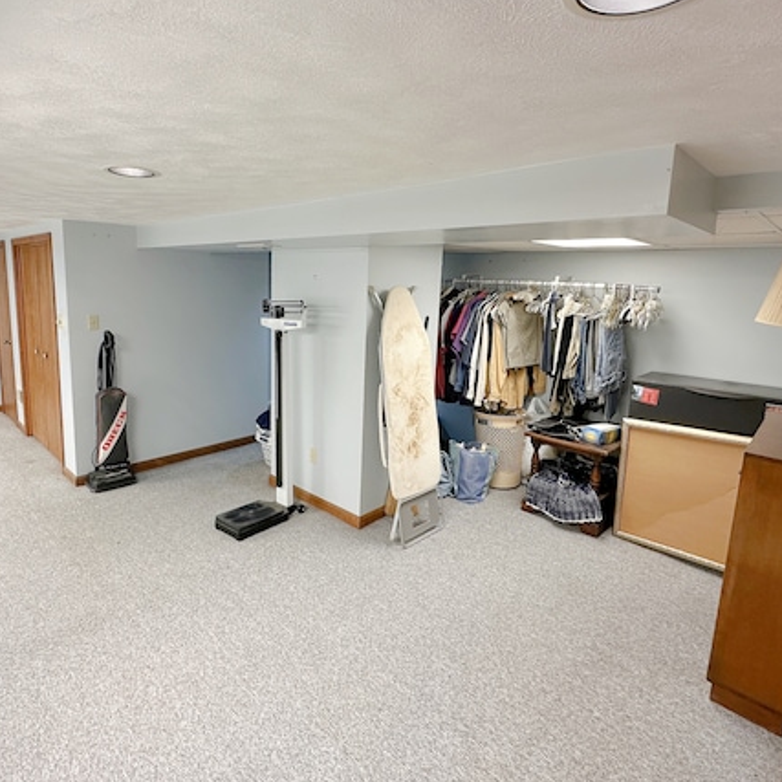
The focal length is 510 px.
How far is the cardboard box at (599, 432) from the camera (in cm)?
347.9
